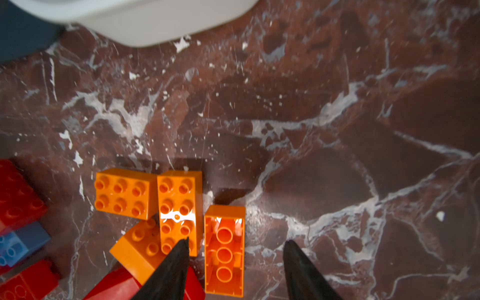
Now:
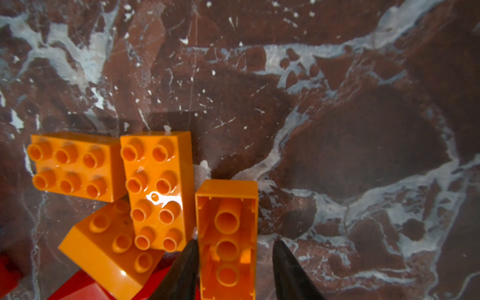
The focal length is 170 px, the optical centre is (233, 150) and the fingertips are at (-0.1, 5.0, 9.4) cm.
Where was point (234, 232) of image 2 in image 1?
[229, 242]
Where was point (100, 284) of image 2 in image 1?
[135, 279]
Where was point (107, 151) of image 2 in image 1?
[148, 185]
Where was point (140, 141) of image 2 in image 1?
[170, 180]
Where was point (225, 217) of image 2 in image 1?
[223, 232]
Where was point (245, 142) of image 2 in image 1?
[239, 179]
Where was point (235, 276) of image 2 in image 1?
[229, 274]
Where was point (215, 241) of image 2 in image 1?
[216, 249]
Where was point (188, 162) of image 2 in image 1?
[200, 192]
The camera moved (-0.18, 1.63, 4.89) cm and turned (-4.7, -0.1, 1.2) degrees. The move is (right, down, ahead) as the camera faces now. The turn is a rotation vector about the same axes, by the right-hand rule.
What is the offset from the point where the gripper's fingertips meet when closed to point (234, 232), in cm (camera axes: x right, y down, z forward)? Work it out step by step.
Match in image 1: (229, 242)
Lens distortion: small
Without the rotation = (229, 242) rotated by (4.7, 0.1, -1.2) degrees = (231, 225)
Parallax in y = 225 - 232 = -7 px, too small to triangulate
Depth: about 8.7 cm
Right of the camera: about 0.0 cm
Down from the camera: about 3.9 cm
Offset = (right, down, depth) - fingertips = (0.0, 3.9, 8.7) - (-0.1, 5.0, 9.4) = (0.1, -1.1, -0.7) cm
If I closed now, would that point be between the fingertips? maybe
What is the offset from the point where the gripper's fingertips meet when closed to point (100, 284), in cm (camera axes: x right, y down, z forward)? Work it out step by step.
Match in image 1: (135, 279)
Lens distortion: small
Without the rotation = (135, 279) rotated by (4.7, 0.1, -1.2) degrees = (143, 260)
Parallax in x = 143 - 100 = 43 px
Pixels from centre = 143 - 233 = -90 px
Depth = (focal length * move right - pixels from centre * move ahead) / parallax = (170 * (-0.18) - (-90) * 4.89) / 43 = (-30.6 - (-440.1)) / 43 = 409.5 / 43 = 9.5 cm
Right of the camera: about -7.5 cm
Down from the camera: about 7.0 cm
Offset = (right, down, depth) - fingertips = (-7.5, 7.0, 9.5) - (-0.1, 5.0, 9.4) = (-7.4, 2.0, 0.1) cm
If I closed now, would that point be between the fingertips? no
